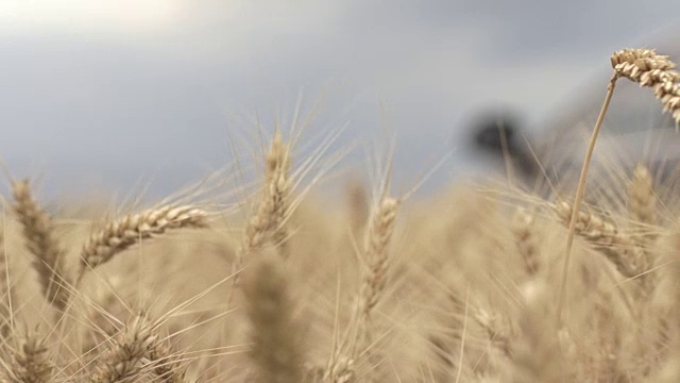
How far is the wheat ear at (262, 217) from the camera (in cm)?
124.4
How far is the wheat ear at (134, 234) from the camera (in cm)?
125.3
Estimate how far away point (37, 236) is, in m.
1.261
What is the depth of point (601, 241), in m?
1.208
